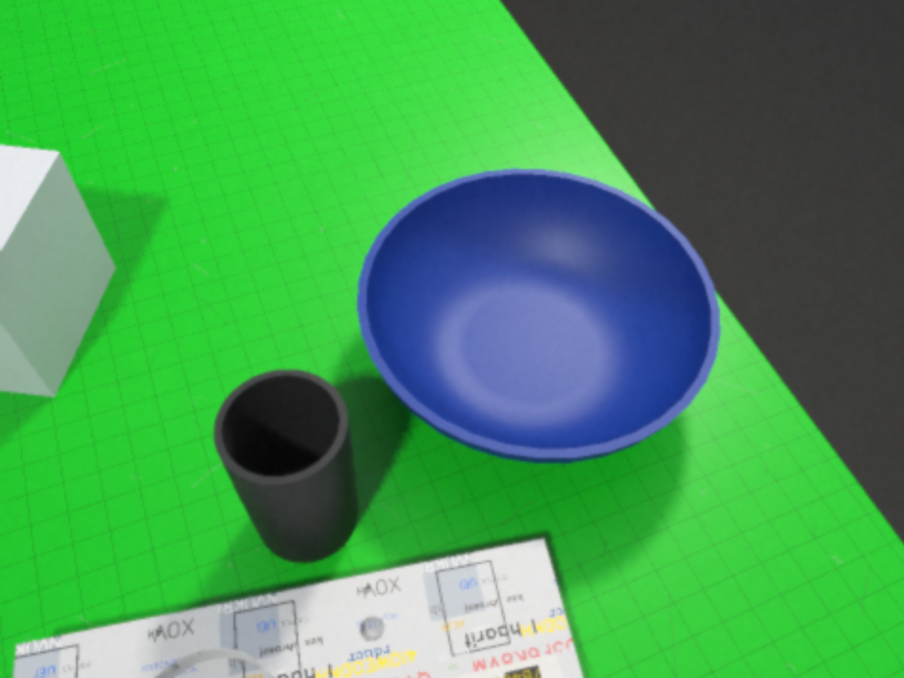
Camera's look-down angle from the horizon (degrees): 55
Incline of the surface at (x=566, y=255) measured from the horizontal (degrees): 37
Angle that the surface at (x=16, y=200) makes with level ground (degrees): 1
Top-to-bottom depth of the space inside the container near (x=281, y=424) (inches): 2
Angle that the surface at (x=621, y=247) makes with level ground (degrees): 52
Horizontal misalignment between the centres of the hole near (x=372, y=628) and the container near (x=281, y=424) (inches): 2
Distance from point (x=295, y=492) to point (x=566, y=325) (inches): 5
